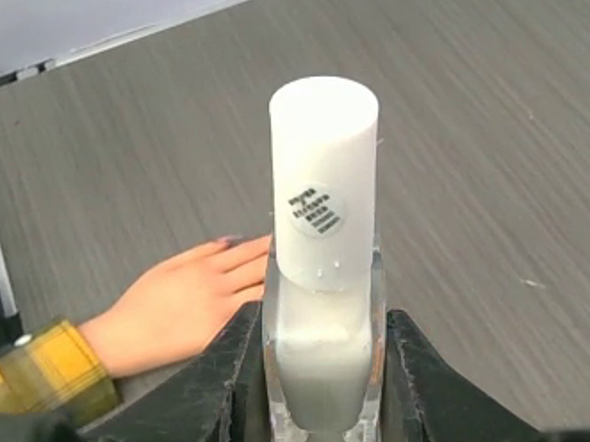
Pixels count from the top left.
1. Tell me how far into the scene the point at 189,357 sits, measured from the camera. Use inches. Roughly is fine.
20
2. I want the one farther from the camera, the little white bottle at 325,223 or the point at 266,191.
point at 266,191
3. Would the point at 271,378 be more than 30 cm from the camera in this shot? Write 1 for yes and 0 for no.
0
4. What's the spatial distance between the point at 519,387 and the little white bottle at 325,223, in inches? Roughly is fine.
17
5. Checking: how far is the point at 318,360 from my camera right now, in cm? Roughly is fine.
12
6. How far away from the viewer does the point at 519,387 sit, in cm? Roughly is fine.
49
